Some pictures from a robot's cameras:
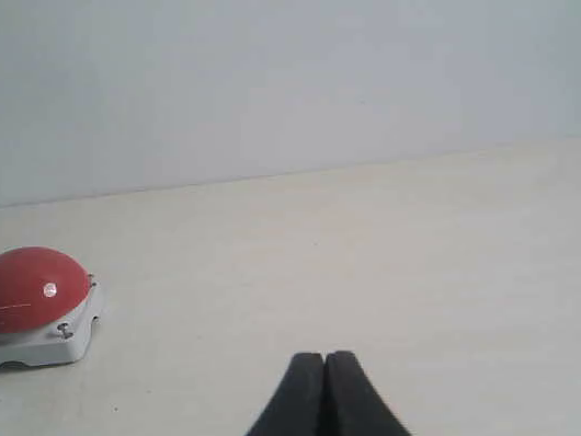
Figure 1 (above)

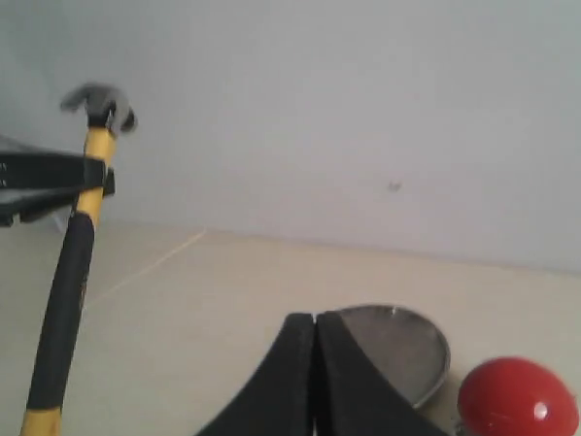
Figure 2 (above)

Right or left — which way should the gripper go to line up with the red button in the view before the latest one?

left

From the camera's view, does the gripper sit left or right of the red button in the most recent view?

left

